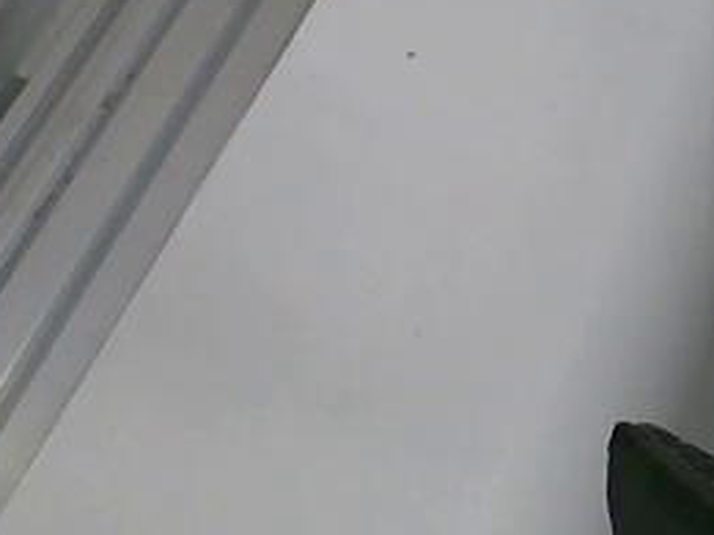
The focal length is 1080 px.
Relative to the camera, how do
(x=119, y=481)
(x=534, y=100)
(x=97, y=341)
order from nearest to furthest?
(x=119, y=481) < (x=97, y=341) < (x=534, y=100)

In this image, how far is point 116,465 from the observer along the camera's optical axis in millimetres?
378

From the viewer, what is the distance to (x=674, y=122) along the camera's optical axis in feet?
1.479

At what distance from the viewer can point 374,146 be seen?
1.440ft

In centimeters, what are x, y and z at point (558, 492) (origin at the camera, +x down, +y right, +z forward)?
(8.0, 7.2, 38.0)

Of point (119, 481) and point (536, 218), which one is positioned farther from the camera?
point (536, 218)

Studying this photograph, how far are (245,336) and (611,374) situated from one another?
0.137m

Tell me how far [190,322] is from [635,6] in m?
0.238

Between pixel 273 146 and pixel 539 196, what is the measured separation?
108mm

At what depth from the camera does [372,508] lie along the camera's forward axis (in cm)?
37.5

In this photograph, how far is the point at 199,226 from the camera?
42.0cm

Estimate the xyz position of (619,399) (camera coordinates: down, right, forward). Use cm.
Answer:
(4.9, 9.6, 39.7)

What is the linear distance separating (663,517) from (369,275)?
291 millimetres

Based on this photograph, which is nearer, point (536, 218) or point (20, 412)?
point (20, 412)

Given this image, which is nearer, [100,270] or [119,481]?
[119,481]

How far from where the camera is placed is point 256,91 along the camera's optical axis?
45.6 centimetres

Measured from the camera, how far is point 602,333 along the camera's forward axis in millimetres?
408

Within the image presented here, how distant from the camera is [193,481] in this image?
37.6cm

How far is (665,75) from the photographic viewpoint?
1.512ft

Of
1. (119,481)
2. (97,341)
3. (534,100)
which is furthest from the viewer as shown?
(534,100)

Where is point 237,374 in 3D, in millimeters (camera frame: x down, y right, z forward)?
(40, -44, 394)

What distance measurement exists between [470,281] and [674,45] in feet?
0.477

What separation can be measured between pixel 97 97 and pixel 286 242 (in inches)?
4.59
